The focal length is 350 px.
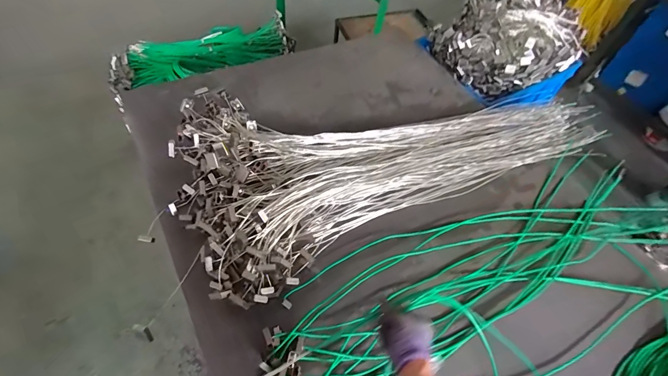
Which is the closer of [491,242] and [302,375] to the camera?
[302,375]

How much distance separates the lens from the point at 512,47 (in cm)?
119.6

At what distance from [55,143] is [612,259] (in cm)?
218.7

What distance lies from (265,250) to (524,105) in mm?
948

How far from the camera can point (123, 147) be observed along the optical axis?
1.678m

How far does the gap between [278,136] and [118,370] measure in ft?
3.492

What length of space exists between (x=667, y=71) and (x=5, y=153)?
11.847 ft

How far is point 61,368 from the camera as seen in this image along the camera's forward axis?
1217mm

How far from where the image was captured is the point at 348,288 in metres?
0.698

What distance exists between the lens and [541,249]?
0.805 metres

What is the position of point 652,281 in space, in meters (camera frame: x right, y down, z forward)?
(0.723, 0.213, 0.796)

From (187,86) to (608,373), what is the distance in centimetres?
122.1

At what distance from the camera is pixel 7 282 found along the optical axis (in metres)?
1.365

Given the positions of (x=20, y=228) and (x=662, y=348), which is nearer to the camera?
(x=662, y=348)

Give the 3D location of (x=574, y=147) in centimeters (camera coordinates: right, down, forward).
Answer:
(73.1, -12.3, 106.1)

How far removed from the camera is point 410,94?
1.104 meters

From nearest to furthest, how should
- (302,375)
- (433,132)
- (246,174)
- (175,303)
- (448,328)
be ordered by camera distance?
(302,375) → (448,328) → (246,174) → (433,132) → (175,303)

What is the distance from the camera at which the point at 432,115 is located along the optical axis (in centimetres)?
106.9

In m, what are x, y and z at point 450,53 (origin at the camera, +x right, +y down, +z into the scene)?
(0.404, -0.468, 1.216)

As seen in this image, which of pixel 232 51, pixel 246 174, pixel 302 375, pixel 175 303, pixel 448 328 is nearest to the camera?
pixel 302 375

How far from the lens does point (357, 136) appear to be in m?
0.913

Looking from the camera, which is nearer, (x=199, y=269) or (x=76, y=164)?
(x=199, y=269)

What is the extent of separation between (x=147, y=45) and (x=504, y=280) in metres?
1.567
